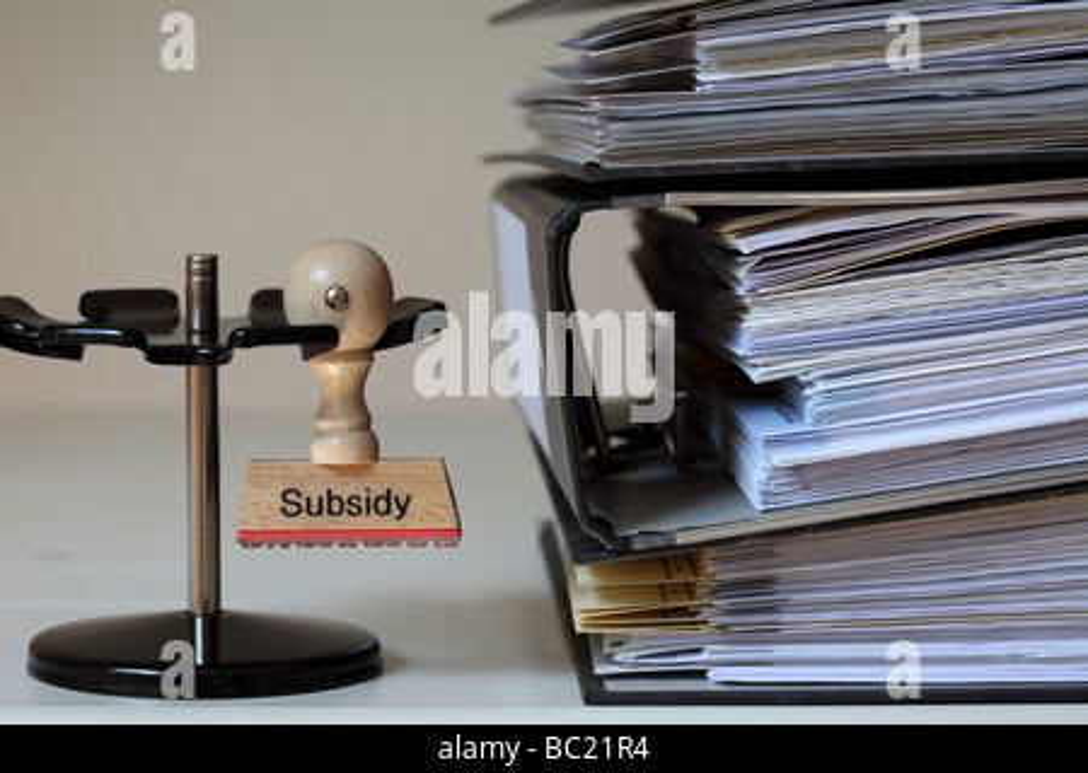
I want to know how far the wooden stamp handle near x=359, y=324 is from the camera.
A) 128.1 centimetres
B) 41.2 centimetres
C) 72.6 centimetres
C) 72.6 centimetres
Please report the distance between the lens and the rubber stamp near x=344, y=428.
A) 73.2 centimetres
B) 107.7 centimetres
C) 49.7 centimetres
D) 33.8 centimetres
A) 73.2 centimetres
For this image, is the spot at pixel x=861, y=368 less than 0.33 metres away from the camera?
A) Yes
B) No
B) No
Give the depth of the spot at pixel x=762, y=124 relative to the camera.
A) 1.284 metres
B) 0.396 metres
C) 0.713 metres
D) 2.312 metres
C) 0.713 metres
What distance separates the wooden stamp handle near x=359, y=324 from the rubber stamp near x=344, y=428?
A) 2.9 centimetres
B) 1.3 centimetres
A) 2.9 centimetres
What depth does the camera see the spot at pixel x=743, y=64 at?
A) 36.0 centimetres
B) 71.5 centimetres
B) 71.5 centimetres
